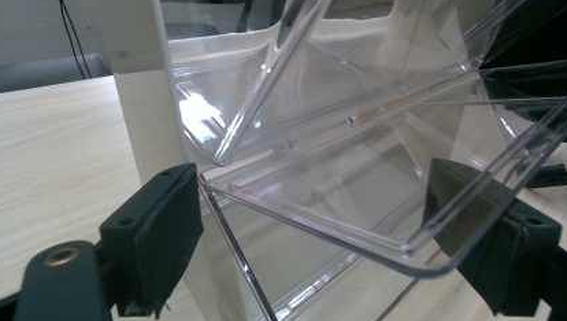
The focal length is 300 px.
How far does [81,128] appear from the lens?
12.42 inches

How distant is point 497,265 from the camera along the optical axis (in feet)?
0.23

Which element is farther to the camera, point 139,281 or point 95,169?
point 95,169

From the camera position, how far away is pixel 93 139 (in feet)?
1.00

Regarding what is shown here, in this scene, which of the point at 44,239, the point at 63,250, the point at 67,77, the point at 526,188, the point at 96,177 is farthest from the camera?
the point at 67,77

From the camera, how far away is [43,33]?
121.6 centimetres

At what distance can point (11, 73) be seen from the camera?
4.161 feet

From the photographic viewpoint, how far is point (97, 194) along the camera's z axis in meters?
0.25

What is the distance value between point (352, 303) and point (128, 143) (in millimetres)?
260

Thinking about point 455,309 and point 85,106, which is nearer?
point 455,309

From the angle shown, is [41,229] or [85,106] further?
[85,106]

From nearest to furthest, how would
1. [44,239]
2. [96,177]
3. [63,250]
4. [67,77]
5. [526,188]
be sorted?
[63,250], [44,239], [96,177], [526,188], [67,77]

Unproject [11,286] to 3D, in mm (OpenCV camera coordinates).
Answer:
(-176, 81, 191)

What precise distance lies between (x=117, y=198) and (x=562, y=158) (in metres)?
0.51

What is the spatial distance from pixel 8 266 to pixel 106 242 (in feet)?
0.68

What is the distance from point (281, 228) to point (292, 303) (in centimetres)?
6.3

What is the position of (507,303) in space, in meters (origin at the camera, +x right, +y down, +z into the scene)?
(0.051, 0.033, 0.068)

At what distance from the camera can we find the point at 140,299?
0.218 ft

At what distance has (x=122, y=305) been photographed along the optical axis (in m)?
0.07

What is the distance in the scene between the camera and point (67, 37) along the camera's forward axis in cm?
126.0

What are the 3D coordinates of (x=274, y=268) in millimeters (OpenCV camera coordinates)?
(-7, 81, 224)

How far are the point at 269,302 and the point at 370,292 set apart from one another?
0.08m

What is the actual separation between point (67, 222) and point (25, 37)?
1.42 metres
